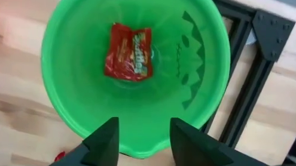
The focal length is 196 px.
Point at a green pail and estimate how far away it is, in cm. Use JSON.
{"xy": [192, 102], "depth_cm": 20.7}
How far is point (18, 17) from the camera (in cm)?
28.7
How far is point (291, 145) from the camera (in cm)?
34.5
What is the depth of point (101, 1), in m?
0.186
